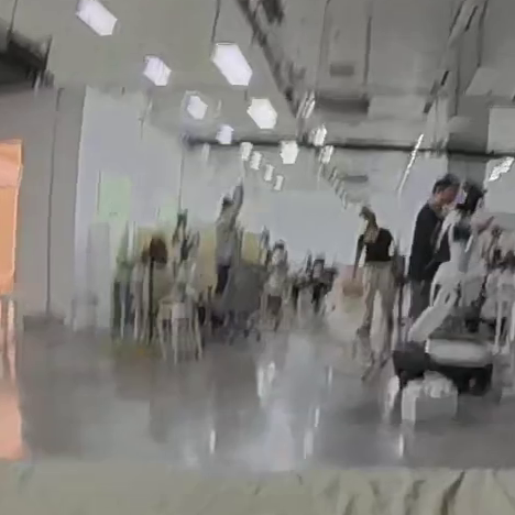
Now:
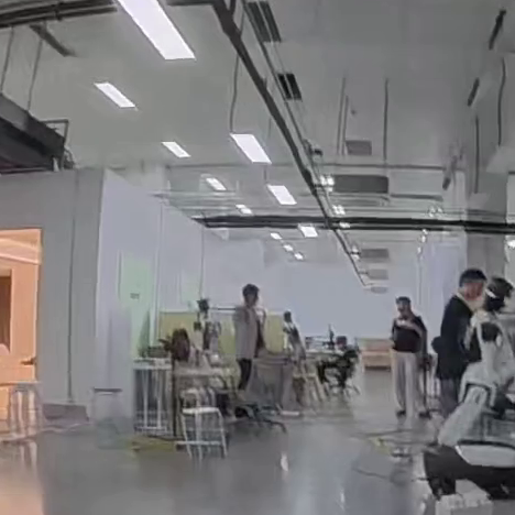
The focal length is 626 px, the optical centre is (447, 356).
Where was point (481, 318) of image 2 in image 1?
[452, 221]
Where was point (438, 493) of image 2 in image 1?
[405, 382]
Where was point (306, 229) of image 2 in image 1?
[286, 152]
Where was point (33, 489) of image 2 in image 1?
[11, 396]
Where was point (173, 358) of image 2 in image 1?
[151, 267]
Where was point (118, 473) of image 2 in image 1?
[94, 372]
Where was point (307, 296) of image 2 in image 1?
[287, 220]
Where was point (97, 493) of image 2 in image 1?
[74, 393]
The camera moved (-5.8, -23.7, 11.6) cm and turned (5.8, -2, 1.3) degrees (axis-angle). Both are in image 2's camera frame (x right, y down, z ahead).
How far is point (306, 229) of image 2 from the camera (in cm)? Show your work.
Match in image 1: (286, 152)
Lens distortion: too large to triangulate
Depth ~ 747.8 cm
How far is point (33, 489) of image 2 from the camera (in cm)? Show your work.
Match in image 1: (11, 396)
Lens distortion: too large to triangulate
Depth ~ 385.9 cm
